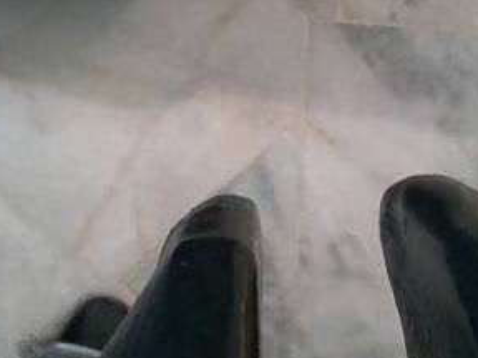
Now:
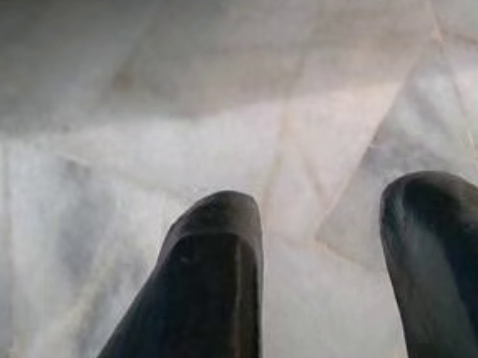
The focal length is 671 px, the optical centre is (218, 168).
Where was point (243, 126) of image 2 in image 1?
[88, 149]
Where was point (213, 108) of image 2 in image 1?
[65, 122]
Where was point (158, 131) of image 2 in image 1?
[4, 127]
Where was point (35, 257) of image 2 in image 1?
out of view
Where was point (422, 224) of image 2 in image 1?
on the gripper
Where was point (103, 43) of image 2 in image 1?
out of view
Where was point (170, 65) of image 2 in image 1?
[36, 66]
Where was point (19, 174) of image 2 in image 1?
out of view
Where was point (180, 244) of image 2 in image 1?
on the gripper
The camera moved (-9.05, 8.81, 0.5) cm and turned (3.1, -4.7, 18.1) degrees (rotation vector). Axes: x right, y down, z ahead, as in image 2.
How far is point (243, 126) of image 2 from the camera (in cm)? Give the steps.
In image 1: (88, 149)
Lens distortion: small
With the camera's turn undone = (88, 149) rotated by (-3.1, 4.7, -18.1) degrees = (149, 217)
Shift in x = 149 - 243 = -94 px
Pixels from centre = 149 - 218 = -69 px
Depth = (focal length · move right - pixels from centre · move ahead) / shift = (671 · (-9.05) - (-69) · 0.5) / (-94) = (-6072.55 - (-34.5)) / (-94) = -6038.05 / (-94) = 64.2 cm
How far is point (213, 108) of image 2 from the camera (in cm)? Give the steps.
In image 1: (65, 122)
Lens distortion: small
With the camera's turn undone = (65, 122) rotated by (-3.1, 4.7, -18.1) degrees = (120, 199)
Shift in x = 120 - 213 = -93 px
Pixels from centre = 120 - 218 = -98 px
Depth = (focal length · move right - pixels from centre · move ahead) / shift = (671 · (-9.05) - (-98) · 0.5) / (-93) = (-6072.55 - (-49)) / (-93) = -6023.55 / (-93) = 64.8 cm
